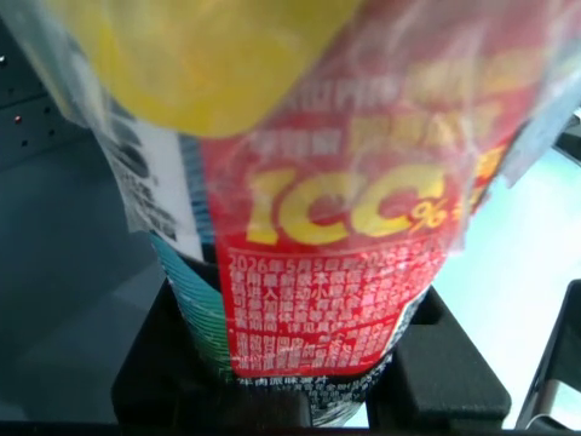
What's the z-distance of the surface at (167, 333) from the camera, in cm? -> about 7.7 cm
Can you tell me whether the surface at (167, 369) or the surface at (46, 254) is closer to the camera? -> the surface at (167, 369)
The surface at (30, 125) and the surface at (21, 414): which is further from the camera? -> the surface at (30, 125)
